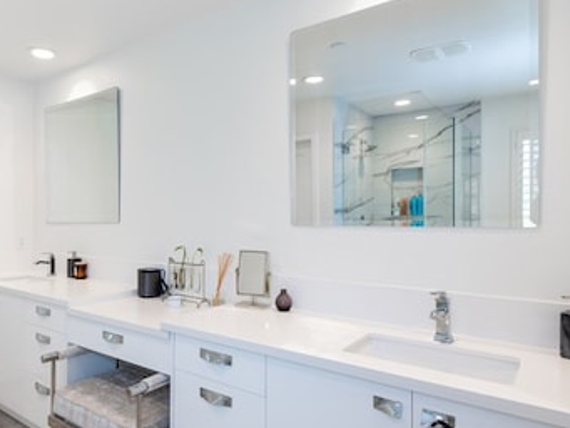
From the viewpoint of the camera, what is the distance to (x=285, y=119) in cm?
204

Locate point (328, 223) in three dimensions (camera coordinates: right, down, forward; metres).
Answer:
(0.17, 0.04, 1.94)

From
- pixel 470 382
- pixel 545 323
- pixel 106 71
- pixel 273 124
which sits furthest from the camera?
pixel 106 71

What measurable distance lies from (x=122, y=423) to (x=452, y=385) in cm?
120

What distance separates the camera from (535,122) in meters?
1.62

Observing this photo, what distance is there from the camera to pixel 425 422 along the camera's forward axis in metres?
1.21

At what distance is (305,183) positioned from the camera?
199 cm

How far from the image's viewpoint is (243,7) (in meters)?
2.16

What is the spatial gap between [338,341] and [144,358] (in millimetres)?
814

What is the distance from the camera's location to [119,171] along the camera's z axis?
8.61 feet

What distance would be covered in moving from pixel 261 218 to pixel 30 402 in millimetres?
1719

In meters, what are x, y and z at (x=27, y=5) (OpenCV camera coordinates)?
(-1.39, -1.12, 2.02)

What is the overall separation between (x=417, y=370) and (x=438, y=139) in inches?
34.9

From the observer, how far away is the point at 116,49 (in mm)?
2653

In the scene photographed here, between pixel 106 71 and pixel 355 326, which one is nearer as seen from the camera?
pixel 355 326

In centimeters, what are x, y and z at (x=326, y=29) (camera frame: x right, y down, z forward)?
(16, -82, 195)

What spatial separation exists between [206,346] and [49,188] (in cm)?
234

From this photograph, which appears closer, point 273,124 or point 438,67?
point 438,67

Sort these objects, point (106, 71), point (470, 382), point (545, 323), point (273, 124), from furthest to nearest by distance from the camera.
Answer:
point (106, 71) → point (273, 124) → point (545, 323) → point (470, 382)

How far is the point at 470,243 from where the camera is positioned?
1697 millimetres

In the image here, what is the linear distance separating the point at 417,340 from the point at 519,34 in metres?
1.13

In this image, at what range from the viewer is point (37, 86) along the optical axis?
125 inches

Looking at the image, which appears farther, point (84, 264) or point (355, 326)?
point (84, 264)
